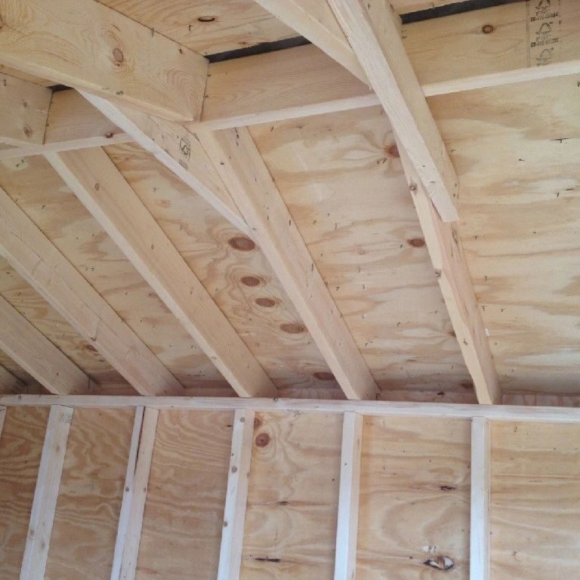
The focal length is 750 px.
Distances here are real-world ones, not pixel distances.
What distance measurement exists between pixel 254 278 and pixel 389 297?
1.55 ft

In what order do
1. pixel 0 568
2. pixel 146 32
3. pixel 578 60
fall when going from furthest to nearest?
pixel 0 568
pixel 146 32
pixel 578 60

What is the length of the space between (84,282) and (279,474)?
1045mm

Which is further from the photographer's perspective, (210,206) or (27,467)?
(27,467)

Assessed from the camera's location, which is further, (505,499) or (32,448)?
(32,448)

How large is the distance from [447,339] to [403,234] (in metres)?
0.47

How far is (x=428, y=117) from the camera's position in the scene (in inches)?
68.0

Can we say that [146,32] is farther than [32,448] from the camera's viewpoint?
No

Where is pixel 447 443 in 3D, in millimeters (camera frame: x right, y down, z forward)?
(552, 539, 2627)

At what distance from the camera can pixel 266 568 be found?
9.03ft

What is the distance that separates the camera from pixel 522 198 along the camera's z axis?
201cm

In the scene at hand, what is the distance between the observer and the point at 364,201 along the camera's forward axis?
2.18m

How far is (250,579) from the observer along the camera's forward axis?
276 centimetres

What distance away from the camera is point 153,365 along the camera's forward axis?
312cm

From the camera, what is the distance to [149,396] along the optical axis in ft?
10.2

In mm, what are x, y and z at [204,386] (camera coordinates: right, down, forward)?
(-363, 407, 3168)

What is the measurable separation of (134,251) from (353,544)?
124 cm

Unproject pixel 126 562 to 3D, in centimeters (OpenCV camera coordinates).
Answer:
(-64, 107, 294)

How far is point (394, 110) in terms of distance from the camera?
61.7 inches

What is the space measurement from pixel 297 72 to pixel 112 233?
0.92 metres

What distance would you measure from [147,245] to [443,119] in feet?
3.58

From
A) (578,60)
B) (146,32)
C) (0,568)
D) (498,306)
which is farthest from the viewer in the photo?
(0,568)

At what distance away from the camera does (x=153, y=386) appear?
312cm
